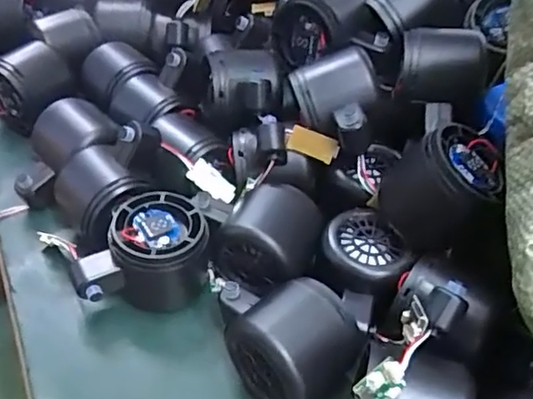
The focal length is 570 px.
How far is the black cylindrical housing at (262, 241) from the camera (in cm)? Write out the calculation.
Endpoints: (216, 235), (320, 235)
Actual size ≈ 6.5 cm
Size in pixels = 320 − 216 = 104 px
Depth = focal length × actual size ÷ size in pixels = 570 × 6.5 ÷ 104 = 35.6 cm
